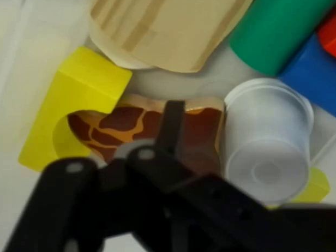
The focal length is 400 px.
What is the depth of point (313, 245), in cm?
7.3
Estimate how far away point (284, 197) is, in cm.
17.9
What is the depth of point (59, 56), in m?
0.208
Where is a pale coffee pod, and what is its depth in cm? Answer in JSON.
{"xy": [267, 144], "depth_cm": 16.7}
